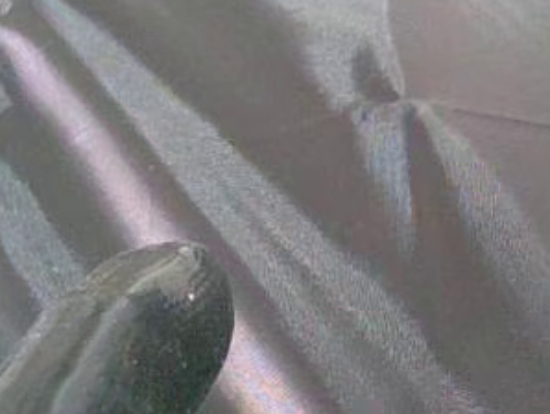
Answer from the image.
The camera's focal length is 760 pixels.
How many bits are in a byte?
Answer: Eight bits
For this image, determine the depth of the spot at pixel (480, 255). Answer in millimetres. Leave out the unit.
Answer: 150
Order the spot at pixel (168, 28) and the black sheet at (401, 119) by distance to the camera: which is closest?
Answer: black sheet at (401, 119)
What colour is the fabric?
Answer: The fabric looks grey, with a slight purplish tint.
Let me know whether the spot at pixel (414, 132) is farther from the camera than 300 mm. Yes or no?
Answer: No
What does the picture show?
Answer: A close view of wrinkled, slightly shiny greyish fabric, with a dark, rounded object reaching in from the bottom left.
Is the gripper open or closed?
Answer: It's not possible to tell, as at most one finger is in view.
